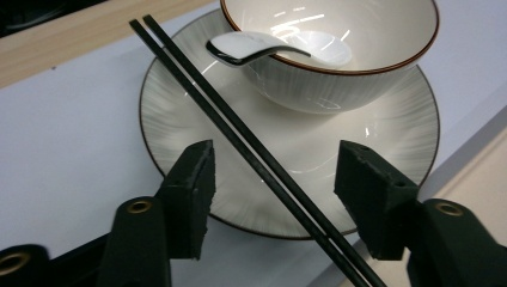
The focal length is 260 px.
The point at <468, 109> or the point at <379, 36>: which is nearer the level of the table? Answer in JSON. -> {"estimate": "point at <468, 109>"}
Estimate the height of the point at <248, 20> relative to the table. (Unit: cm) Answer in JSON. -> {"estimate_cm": 4.8}
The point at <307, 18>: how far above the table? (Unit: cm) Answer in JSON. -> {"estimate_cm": 4.0}
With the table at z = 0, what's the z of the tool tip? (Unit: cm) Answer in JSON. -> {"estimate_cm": 5.4}
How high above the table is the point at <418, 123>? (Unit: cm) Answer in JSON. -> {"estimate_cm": 2.4}
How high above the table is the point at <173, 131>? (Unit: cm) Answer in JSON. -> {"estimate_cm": 1.6}
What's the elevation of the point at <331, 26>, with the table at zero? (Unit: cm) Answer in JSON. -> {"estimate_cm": 3.8}
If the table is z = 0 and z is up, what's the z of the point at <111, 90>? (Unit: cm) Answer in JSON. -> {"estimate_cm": 0.0}
